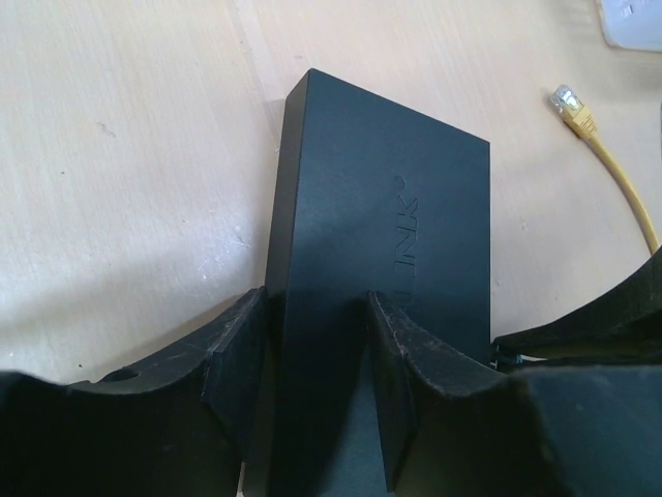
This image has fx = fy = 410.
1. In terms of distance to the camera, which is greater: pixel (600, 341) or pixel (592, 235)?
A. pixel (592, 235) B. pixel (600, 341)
A. pixel (592, 235)
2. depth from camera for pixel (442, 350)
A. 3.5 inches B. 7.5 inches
A. 3.5 inches
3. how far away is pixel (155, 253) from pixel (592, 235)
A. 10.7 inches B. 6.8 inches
A. 10.7 inches
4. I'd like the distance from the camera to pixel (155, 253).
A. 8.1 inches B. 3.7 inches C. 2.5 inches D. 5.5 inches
D. 5.5 inches
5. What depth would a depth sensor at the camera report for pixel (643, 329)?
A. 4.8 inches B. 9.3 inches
A. 4.8 inches
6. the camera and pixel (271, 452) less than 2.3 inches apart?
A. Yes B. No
B. No
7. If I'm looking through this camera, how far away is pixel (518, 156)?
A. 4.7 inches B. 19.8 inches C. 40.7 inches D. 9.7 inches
D. 9.7 inches
